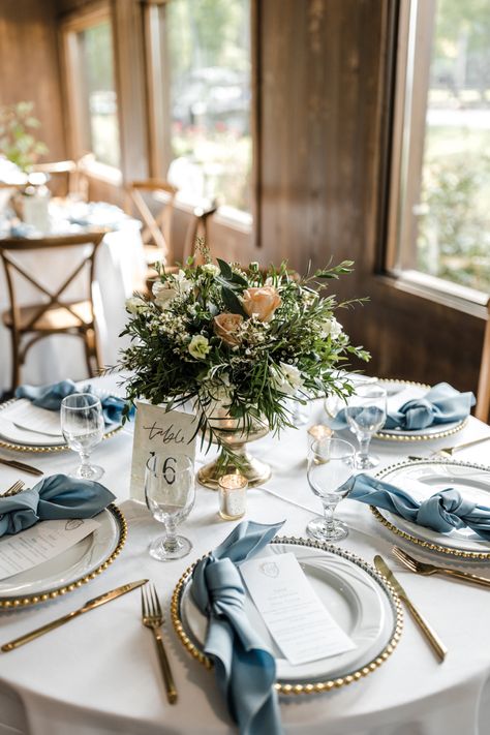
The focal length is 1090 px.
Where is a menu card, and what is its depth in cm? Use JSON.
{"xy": [293, 610], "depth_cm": 156.1}
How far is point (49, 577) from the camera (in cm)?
164.3
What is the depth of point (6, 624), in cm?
156.6
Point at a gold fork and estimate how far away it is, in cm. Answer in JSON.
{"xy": [155, 626], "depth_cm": 154.9}
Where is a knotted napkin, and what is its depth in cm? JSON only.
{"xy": [423, 409], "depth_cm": 212.2}
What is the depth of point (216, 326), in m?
1.78
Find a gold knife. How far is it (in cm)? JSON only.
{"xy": [411, 609], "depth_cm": 157.2}
